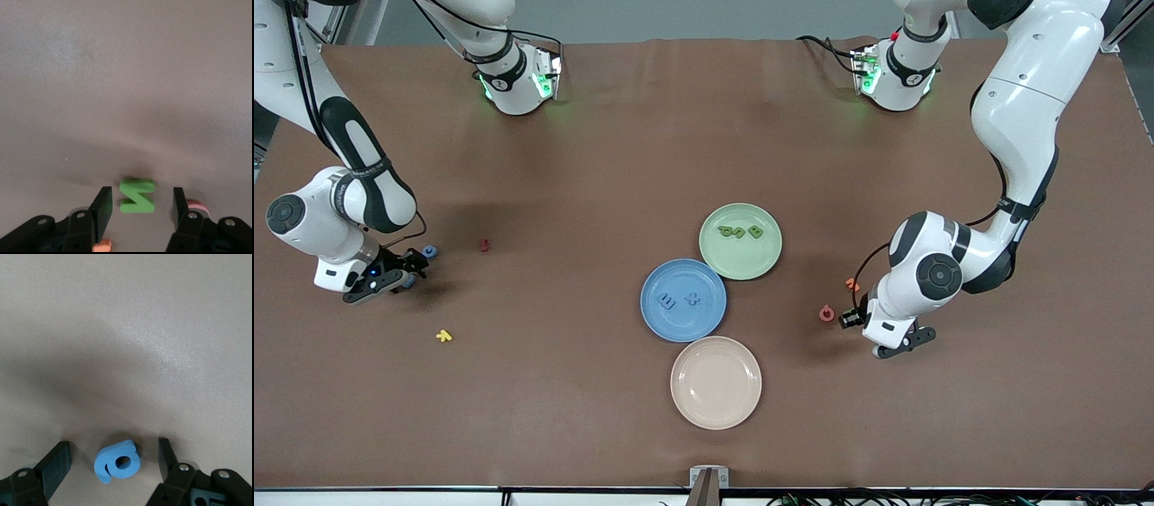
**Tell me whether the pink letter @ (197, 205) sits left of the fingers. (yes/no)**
No.

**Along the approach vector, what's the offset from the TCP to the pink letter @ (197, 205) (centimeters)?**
Approx. 2.4 centimeters.

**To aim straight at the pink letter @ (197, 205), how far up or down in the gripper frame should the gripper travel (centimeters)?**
Down by 1.2 centimeters.

